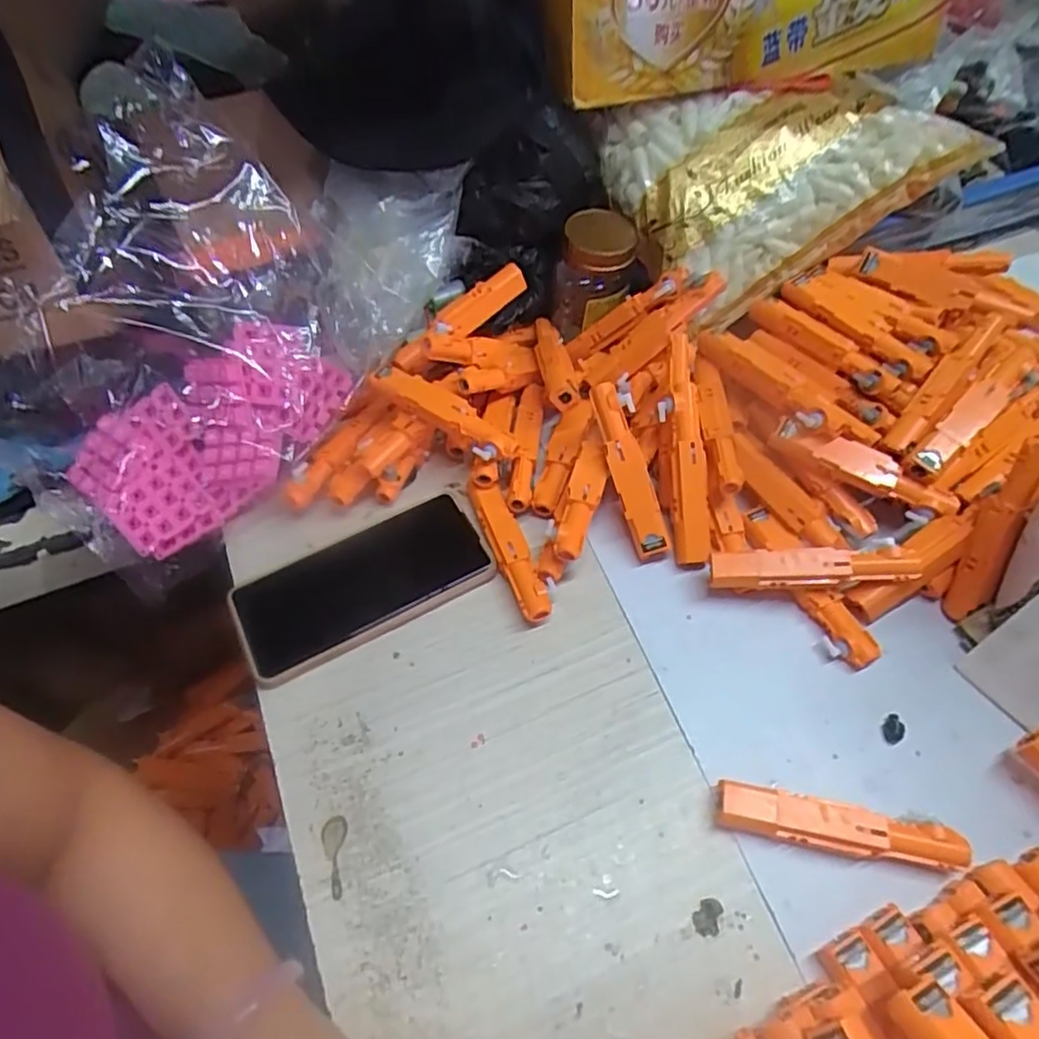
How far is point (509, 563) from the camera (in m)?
0.421
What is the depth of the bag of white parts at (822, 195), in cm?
49.1
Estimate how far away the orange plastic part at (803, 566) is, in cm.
40.0
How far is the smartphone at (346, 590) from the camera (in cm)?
42.2
